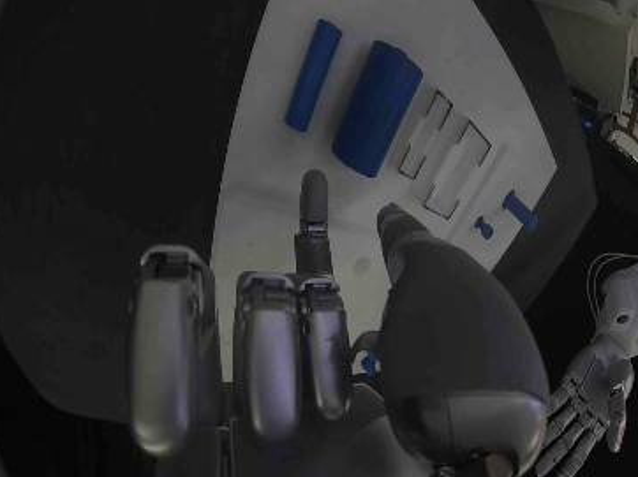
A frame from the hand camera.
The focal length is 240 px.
The thick blue cylinder at pixel column 386, row 85 width?
A: 13 mm B: 64 mm C: 29 mm
C
How far does the camera sit from the thick blue cylinder at pixel column 386, row 85?
A: 165 mm B: 115 mm
B
